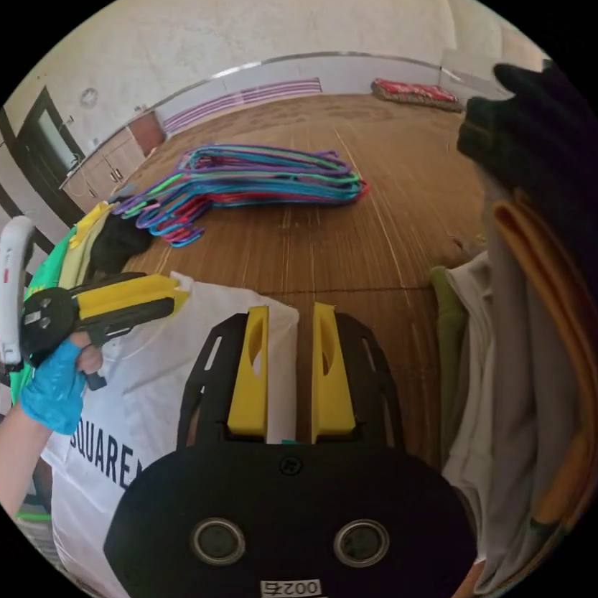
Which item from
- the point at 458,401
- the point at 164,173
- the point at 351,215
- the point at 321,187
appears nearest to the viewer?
the point at 458,401

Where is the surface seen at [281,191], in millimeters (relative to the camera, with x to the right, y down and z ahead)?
(-33, -209, 358)

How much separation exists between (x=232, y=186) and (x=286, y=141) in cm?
57.0

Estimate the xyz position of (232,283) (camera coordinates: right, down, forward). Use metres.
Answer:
(-0.119, -0.028, 0.350)

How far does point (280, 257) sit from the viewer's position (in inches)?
14.49

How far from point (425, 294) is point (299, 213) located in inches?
12.04

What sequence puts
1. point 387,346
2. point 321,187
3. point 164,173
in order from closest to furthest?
point 387,346
point 321,187
point 164,173

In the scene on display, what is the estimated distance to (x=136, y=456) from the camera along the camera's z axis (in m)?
0.19

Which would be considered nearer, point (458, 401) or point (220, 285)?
point (458, 401)

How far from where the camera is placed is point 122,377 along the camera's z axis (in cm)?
26.2

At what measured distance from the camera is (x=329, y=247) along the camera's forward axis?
0.37m

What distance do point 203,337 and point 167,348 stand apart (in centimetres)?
7.3

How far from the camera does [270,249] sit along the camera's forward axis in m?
0.38

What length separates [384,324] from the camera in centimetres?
28.1

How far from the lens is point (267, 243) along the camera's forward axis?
39.2 cm

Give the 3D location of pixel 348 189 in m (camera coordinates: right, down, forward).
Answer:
(0.088, -0.191, 0.319)

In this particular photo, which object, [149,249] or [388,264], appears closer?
[388,264]

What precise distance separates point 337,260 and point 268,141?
790 millimetres

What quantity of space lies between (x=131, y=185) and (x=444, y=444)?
177.0cm

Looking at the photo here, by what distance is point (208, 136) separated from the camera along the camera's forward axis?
1.08m

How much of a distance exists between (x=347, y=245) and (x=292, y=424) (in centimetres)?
31.1

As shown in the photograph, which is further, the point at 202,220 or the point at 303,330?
the point at 202,220

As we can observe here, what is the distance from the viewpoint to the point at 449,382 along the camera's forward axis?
0.677 feet
